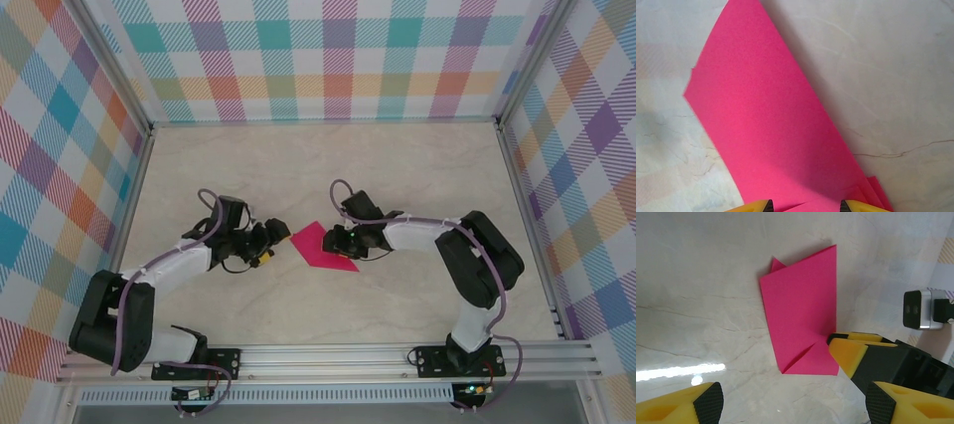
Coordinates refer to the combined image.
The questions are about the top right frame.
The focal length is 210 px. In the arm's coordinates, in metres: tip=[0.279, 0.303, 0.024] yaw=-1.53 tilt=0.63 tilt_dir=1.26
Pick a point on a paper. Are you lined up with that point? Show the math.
Paper: pixel (774, 124)
Where the gripper would land if it went straight down: (819, 199)
Offset right in the picture ~ -0.027 m
Offset up in the picture ~ 0.033 m
Picture right, in the arm's axes = (cos(yaw), sin(yaw)) = (cos(-1.53), sin(-1.53)) = (0.041, -0.999)
Picture up, in the arm's axes = (-sin(yaw), cos(yaw)) = (0.999, 0.041)
Move = offset right * picture right + offset up * picture up = -0.027 * (0.041, -0.999) + 0.033 * (0.999, 0.041) = (0.032, 0.028) m
Goal = tip + move = (0.279, 0.303) + (0.032, 0.028) = (0.311, 0.331) m
Length of the move = sqrt(0.032**2 + 0.028**2) = 0.043 m
Lined up (within 0.02 m)? 0.043 >= 0.02, so no
